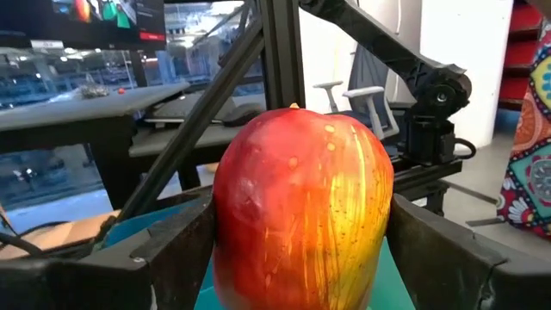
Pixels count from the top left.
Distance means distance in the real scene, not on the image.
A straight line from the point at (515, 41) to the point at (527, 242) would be 209.2 cm long.
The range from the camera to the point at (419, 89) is 39.6 cm.
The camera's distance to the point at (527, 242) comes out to 140.2 cm.
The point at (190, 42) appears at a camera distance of 282.6 cm.
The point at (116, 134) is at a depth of 52.8 cm.
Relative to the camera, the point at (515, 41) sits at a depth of 253.9 cm.
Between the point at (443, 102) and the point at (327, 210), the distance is 37.8 cm.
